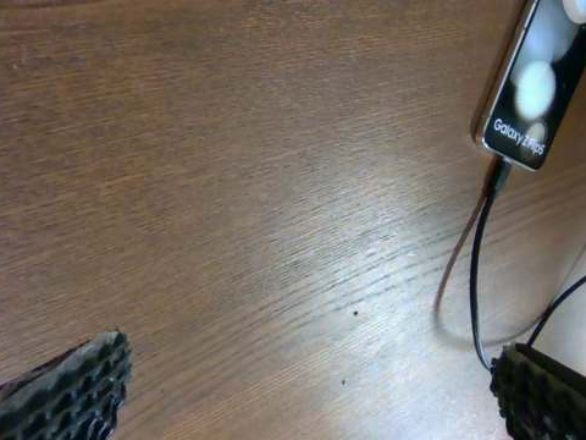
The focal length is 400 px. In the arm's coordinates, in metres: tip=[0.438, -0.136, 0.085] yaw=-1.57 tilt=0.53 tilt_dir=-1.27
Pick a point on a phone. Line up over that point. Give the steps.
Phone: at (559, 25)
Where the gripper would land: (211, 238)
Gap right in the picture ≈ 0.212 m
Gap up in the picture ≈ 0.104 m
Picture right, in the arm's axes = (cos(yaw), sin(yaw)) = (cos(-1.57), sin(-1.57)) = (0.001, -1.000)
Picture up, in the arm's axes = (-sin(yaw), cos(yaw)) = (1.000, 0.001)
Move = gap right * picture right + gap up * picture up = 0.212 * (0.001, -1.000) + 0.104 * (1.000, 0.001) = (0.104, -0.212) m
Goal = tip + move = (0.438, -0.136) + (0.104, -0.212) = (0.542, -0.348) m
Distance to move = sqrt(0.104^2 + (-0.212)^2) = 0.236 m
Lined up to begin with (within 0.02 m)? 0.236 >= 0.02, so no
